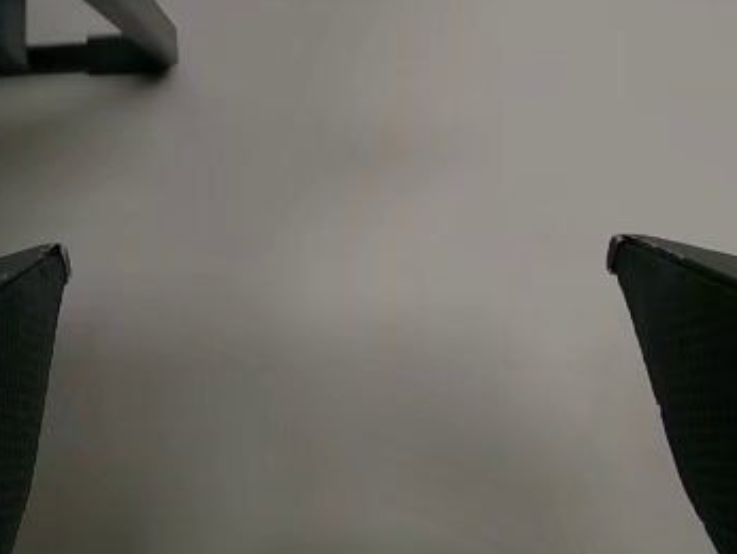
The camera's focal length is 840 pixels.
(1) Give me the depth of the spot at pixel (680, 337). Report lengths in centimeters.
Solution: 9.4
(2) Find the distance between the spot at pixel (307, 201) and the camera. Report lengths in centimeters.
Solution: 17.8
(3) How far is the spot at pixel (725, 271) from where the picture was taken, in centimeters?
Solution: 8.6
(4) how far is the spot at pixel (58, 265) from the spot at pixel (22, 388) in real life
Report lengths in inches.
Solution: 0.7
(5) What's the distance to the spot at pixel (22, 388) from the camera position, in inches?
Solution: 3.2
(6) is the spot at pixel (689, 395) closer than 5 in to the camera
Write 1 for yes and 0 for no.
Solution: 1
